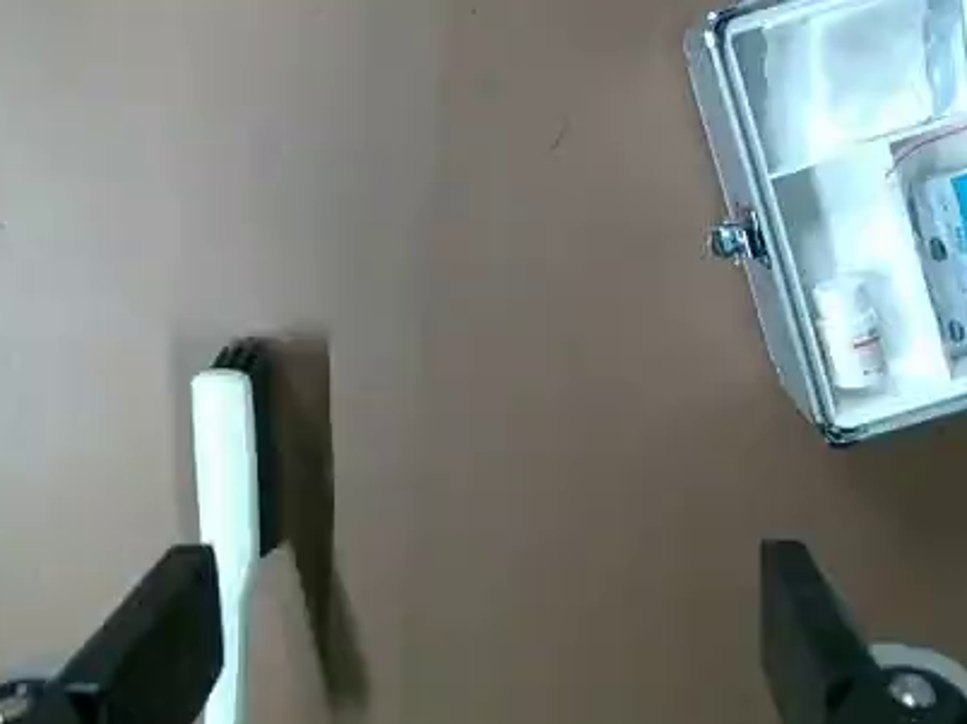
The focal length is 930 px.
sideways alignment to the blue-and-white packet at 965,251: Right by 24.0 cm.
the blue-and-white packet at 965,251 offset from the jaw tips along pointing direction: 36.7 cm.
gripper tip distance to the small white bottle at 850,333: 39.4 cm.
